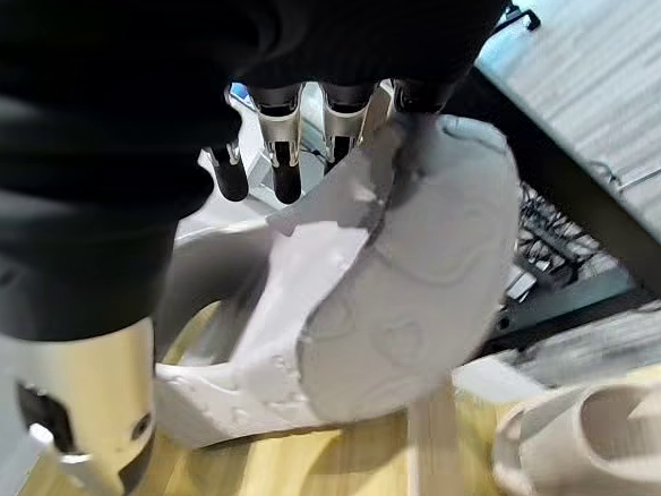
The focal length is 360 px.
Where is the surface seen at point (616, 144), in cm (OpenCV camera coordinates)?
(90.2, -32.7, 121.5)

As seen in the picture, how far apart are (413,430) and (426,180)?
81 millimetres

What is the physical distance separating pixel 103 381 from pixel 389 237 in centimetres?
7.1

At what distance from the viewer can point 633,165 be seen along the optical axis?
1.136m

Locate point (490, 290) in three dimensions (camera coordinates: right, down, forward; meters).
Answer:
(0.044, 0.012, 0.102)

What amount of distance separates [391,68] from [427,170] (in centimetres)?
2.7

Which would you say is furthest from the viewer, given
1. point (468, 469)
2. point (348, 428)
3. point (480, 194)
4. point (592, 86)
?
point (592, 86)

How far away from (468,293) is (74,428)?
0.322ft

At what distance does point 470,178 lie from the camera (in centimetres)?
9.8

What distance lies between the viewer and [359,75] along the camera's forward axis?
8.2cm

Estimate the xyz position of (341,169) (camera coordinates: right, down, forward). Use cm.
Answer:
(0.3, -2.3, 10.6)

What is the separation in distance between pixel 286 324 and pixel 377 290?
1.08 inches

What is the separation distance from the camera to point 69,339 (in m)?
0.059

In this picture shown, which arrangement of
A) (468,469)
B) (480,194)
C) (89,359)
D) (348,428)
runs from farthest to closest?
(468,469)
(348,428)
(480,194)
(89,359)

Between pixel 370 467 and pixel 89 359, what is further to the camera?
pixel 370 467

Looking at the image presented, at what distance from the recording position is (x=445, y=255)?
98mm

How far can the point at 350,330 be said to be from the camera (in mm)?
98

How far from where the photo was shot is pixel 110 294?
59 millimetres

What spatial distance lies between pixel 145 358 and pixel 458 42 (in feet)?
0.302

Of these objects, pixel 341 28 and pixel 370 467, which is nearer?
pixel 341 28

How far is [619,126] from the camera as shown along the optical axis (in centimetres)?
124.6

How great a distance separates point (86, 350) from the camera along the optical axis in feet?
0.201
